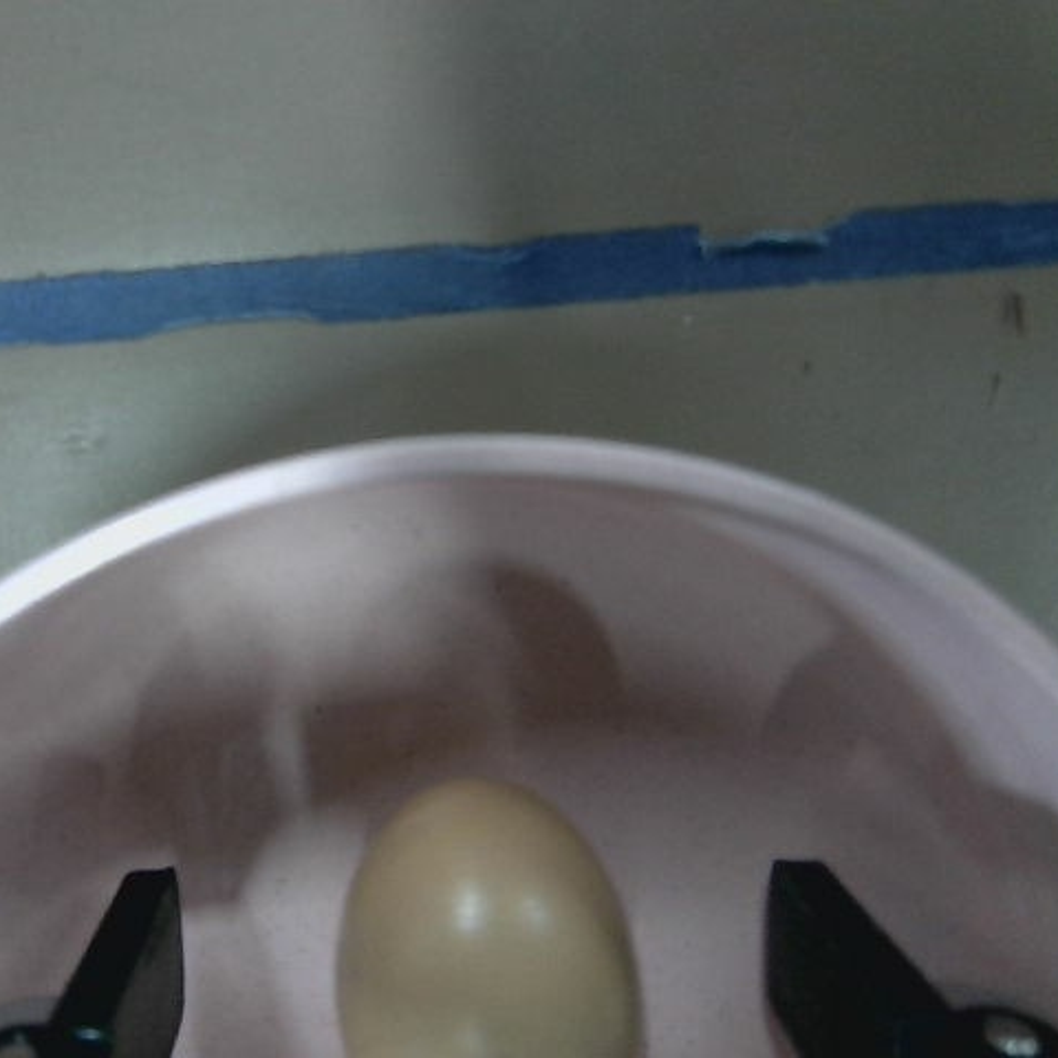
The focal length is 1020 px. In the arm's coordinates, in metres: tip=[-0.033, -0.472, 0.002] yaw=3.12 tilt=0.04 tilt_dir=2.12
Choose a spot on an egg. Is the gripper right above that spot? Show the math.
Egg: pixel (490, 902)
Going straight down, the gripper lands at: (466, 899)
Error right in the image ~ 0.003 m
Error up in the image ~ 0.003 m
Image right, in the arm's axes = (cos(yaw), sin(yaw)) = (cos(3.12), sin(3.12)) = (-1.000, 0.022)
Image up, in the arm's axes = (-sin(yaw), cos(yaw)) = (-0.022, -1.000)
Move = error right * image right + error up * image up = 0.003 * (-1.000, 0.022) + 0.003 * (-0.022, -1.000) = (-0.003, -0.003) m
Target = tip + move = (-0.033, -0.472) + (-0.003, -0.003) = (-0.036, -0.475) m
Distance to move = sqrt((-0.003)**2 + (-0.003)**2) = 0.004 m
Lined up (within 0.02 m)? 0.004 < 0.02, so yes
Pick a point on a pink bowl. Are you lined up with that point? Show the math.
Pink bowl: pixel (338, 472)
Going straight down, the gripper lands at: (466, 899)
Error right in the image ~ -0.018 m
Error up in the image ~ 0.068 m
Image right, in the arm's axes = (cos(yaw), sin(yaw)) = (cos(3.12), sin(3.12)) = (-1.000, 0.022)
Image up, in the arm's axes = (-sin(yaw), cos(yaw)) = (-0.022, -1.000)
Move = error right * image right + error up * image up = -0.018 * (-1.000, 0.022) + 0.068 * (-0.022, -1.000) = (0.017, -0.068) m
Target = tip + move = (-0.033, -0.472) + (0.017, -0.068) = (-0.016, -0.540) m
Distance to move = sqrt(0.017**2 + (-0.068)**2) = 0.070 m
Lined up (within 0.02 m)? 0.070 >= 0.02, so no
